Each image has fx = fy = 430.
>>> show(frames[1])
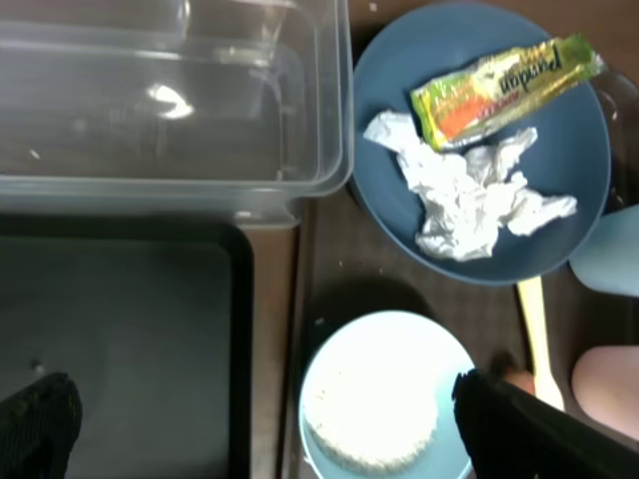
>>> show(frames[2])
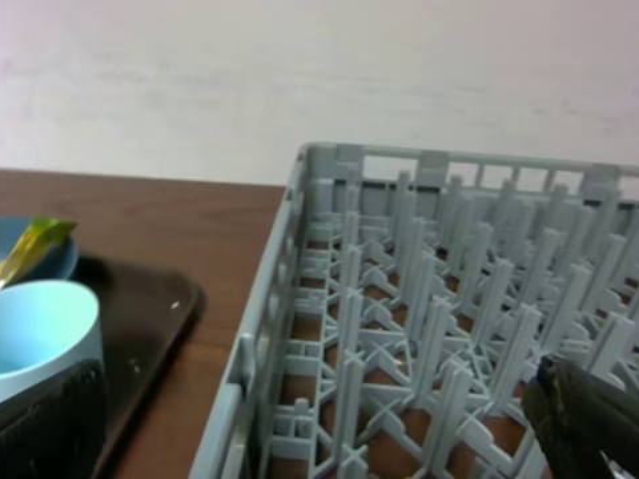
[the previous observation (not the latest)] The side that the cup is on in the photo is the right.
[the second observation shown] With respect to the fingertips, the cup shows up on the left side of the frame.
